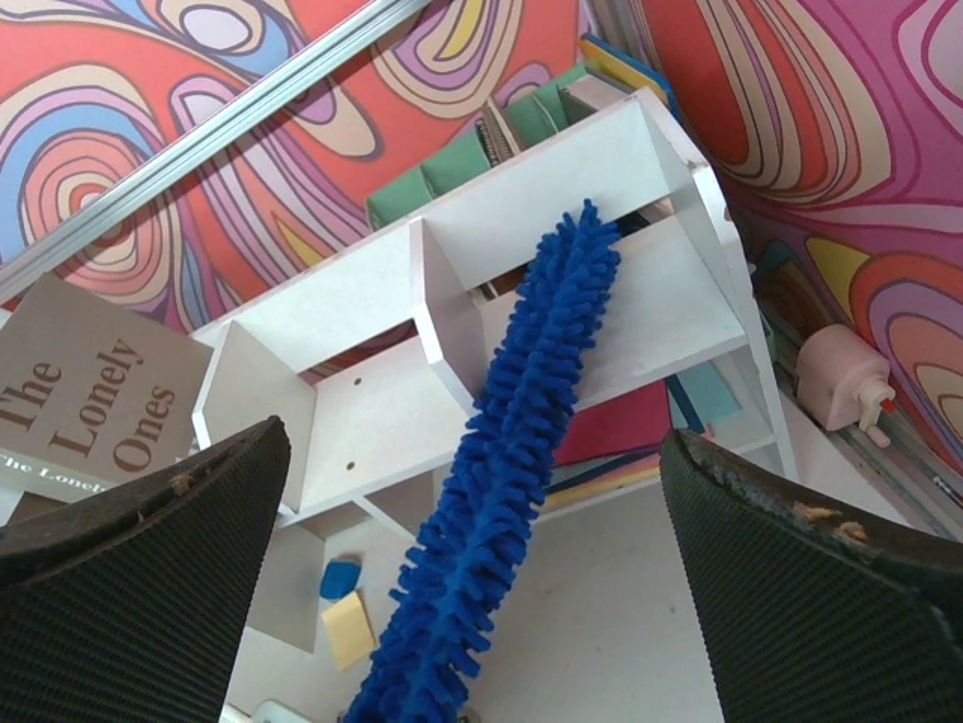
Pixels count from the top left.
**Question:** The bookshelf at (372, 430) left of the gripper?
Options: Yes | No
**Answer:** Yes

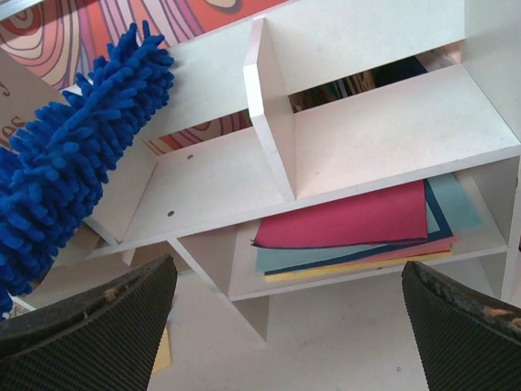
**Question:** The divider at (270, 107) left of the gripper?
Options: No | Yes
**Answer:** Yes

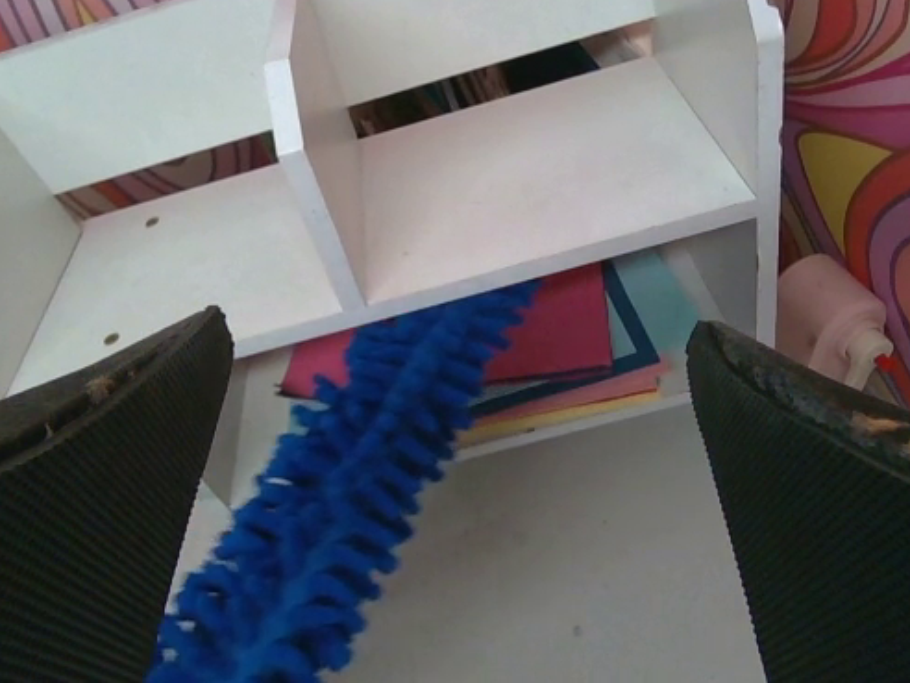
**Question:** The pink bottle left of the gripper?
Options: No | Yes
**Answer:** No

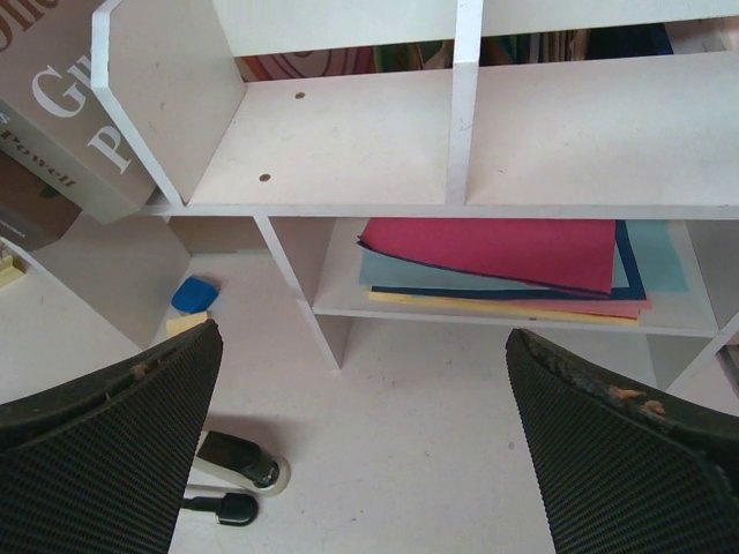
**Question:** The bookshelf at (621, 139) left of the gripper?
Options: No | Yes
**Answer:** No

